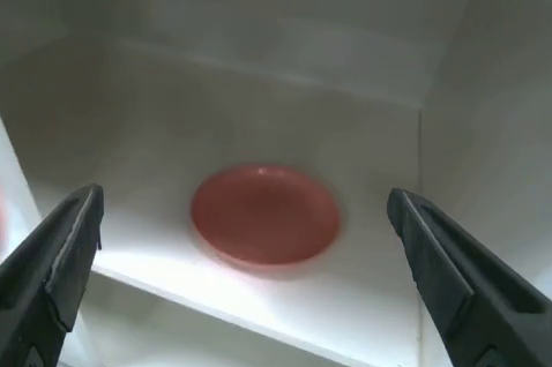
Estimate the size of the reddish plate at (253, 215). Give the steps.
Real size ≈ 17.2 cm
Edge pixels: (192, 215), (338, 215)
Size in pixels = 338 - 192 = 146 px
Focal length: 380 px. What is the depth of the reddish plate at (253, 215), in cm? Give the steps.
Distance from the camera = focal length × real size / size in pixels = 380 × 17.2 / 146 = 44.8 cm
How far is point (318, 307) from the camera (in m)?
0.378
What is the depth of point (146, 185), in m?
0.505
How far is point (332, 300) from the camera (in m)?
0.385
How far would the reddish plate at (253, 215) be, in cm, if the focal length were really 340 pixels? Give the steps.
Distance from the camera = focal length × real size / size in pixels = 340 × 17.2 / 146 = 40.1 cm
